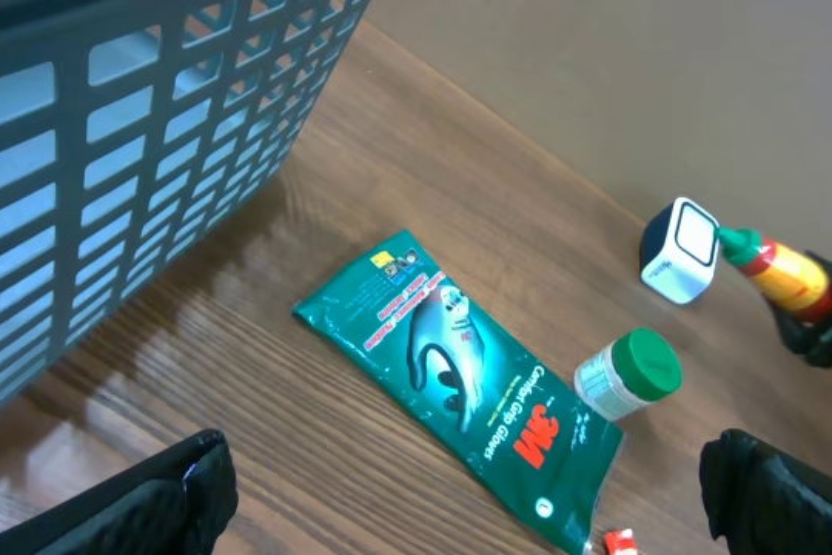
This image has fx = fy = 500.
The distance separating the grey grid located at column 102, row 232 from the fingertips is 219 mm.
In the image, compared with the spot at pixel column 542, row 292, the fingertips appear lower.
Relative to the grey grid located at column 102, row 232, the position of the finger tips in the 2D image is lower.
